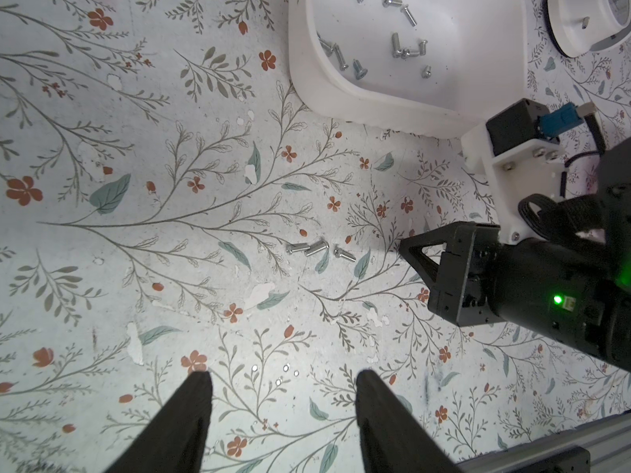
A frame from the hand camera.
As far as I can tell, point (578, 408) is 0.448 m from the camera.
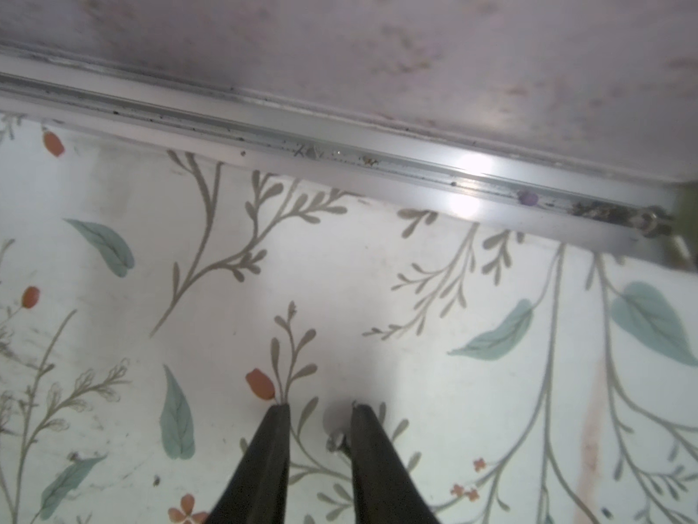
As far as I can tell, point (456, 190) is 0.143 m from the camera.
